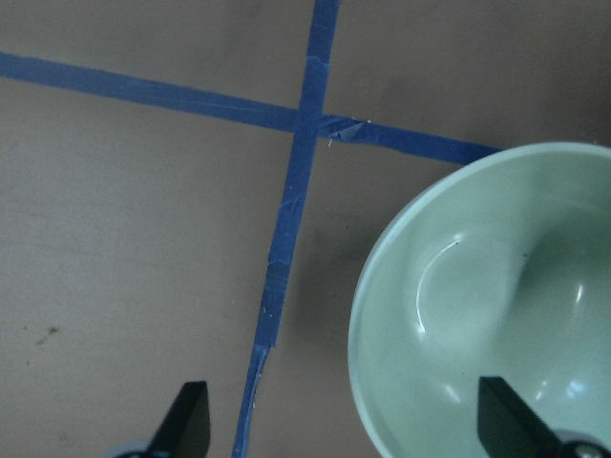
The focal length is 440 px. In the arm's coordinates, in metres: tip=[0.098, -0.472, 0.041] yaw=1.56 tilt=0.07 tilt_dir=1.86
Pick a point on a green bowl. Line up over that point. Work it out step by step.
Green bowl: at (484, 281)
Spot straight below the gripper: (326, 343)
Error right in the image ≈ 0.073 m
Error up in the image ≈ 0.028 m
Image right, in the arm's axes = (cos(yaw), sin(yaw)) = (cos(1.56), sin(1.56)) = (0.011, 1.000)
Image up, in the arm's axes = (-sin(yaw), cos(yaw)) = (-1.000, 0.011)
Move = error right × image right + error up × image up = 0.073 × (0.011, 1.000) + 0.028 × (-1.000, 0.011) = (-0.027, 0.073) m
Goal = tip + move = (0.098, -0.472) + (-0.027, 0.073) = (0.071, -0.399) m
Length of the move = √((-0.027)² + 0.073²) = 0.078 m
Lined up before moving (within 0.02 m)? 0.078 ≥ 0.02, so no
